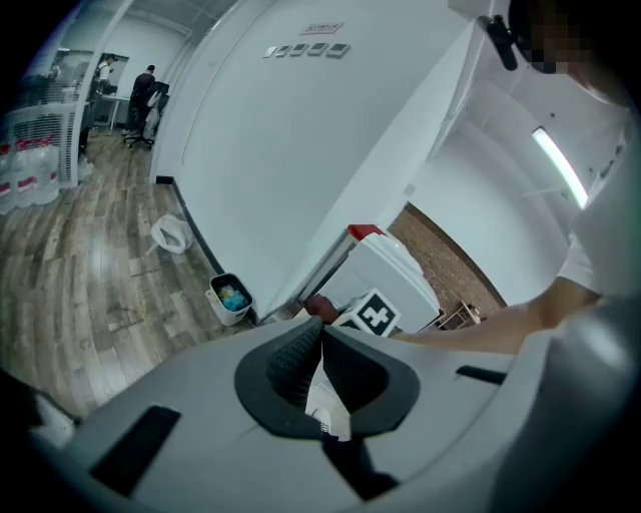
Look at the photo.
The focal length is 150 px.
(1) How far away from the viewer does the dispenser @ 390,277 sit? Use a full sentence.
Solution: The camera sees the dispenser @ 390,277 at a depth of 341 mm.
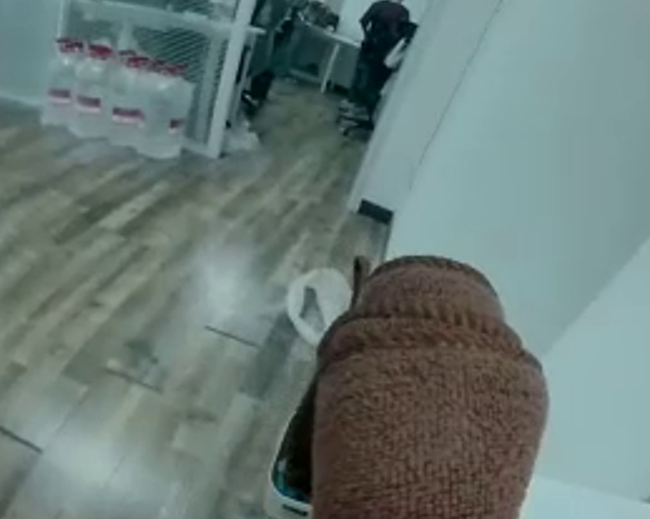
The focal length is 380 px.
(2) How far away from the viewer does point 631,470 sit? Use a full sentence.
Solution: The camera sees point 631,470 at a depth of 352 mm.
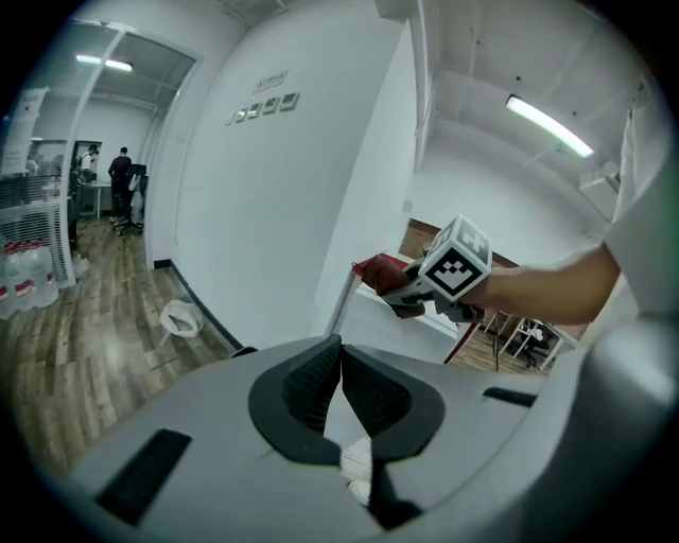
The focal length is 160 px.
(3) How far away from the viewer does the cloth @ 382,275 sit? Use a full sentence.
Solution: The camera sees the cloth @ 382,275 at a depth of 289 mm.
